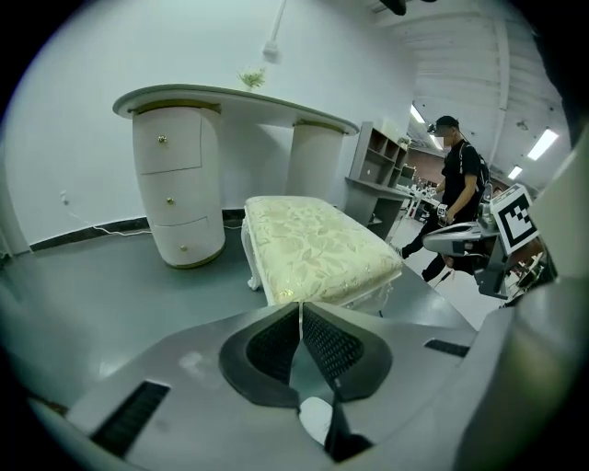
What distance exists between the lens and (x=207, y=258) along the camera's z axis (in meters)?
0.624

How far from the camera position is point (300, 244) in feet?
0.686

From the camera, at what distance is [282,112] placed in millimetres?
487

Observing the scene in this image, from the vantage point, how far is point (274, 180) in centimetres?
105.0

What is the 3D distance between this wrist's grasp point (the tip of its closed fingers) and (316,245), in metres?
0.112

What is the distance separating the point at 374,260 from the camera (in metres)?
0.202

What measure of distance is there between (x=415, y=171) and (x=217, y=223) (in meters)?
4.930

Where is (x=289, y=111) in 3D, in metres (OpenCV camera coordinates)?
(-0.030, -0.515, 0.465)

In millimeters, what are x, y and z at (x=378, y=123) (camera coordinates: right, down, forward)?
(872, -1191, 1114)

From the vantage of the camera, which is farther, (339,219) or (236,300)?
(236,300)

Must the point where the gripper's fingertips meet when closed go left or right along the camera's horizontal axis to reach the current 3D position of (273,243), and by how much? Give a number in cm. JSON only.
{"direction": "left", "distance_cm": 4.2}

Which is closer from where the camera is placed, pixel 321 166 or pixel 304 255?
pixel 304 255

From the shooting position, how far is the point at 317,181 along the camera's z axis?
0.702 m

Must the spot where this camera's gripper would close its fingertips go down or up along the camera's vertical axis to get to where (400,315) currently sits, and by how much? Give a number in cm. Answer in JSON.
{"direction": "down", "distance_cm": 34.7}

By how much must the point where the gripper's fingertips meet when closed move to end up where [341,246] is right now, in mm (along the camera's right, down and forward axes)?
(66, -36, 110)

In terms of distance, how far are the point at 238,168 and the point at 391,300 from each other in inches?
49.41

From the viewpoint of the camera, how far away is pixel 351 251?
212 mm

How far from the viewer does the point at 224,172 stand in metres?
0.850

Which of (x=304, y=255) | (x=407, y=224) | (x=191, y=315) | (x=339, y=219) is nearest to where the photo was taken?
(x=304, y=255)

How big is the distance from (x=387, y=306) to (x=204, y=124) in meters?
1.129

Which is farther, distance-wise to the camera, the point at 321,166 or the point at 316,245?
the point at 321,166

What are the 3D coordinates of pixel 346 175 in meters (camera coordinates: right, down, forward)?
(0.518, -0.626, 1.335)

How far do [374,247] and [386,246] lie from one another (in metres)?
0.034

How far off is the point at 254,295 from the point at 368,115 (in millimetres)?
1755

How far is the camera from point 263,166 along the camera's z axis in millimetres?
949

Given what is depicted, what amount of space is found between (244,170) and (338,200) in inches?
39.54

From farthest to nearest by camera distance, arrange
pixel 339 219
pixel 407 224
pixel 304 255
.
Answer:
pixel 407 224
pixel 339 219
pixel 304 255
